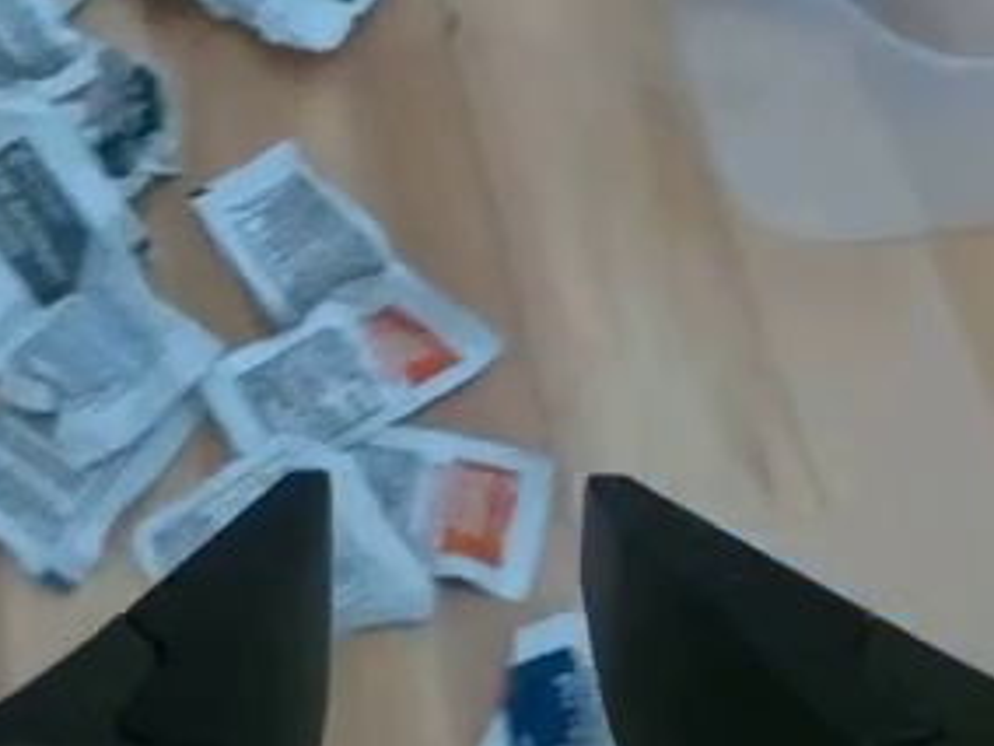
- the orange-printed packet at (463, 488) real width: 2.8 centimeters
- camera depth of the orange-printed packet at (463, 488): 24.0 centimeters
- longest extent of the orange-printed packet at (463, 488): 3.9 centimeters
